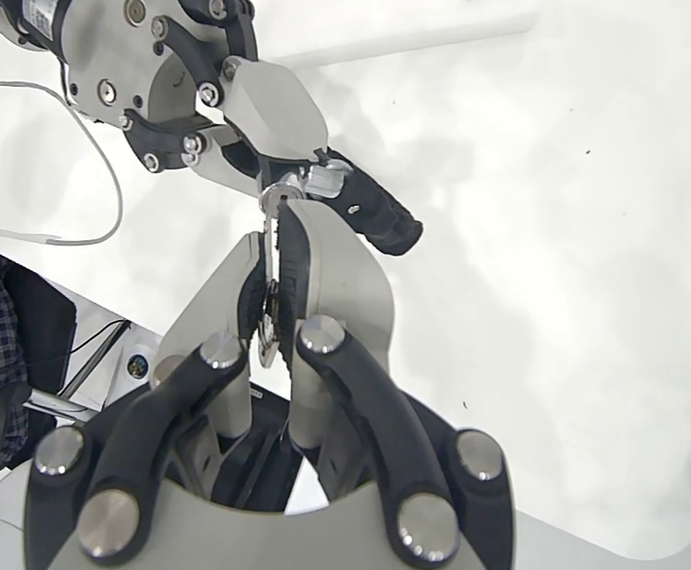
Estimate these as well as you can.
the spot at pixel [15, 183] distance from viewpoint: 50 cm
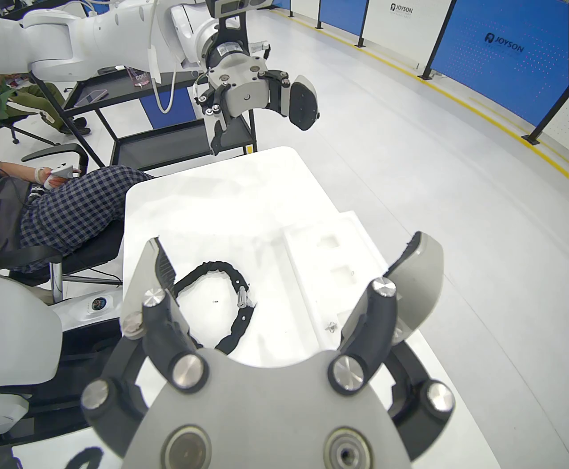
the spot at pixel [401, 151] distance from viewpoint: 179 cm
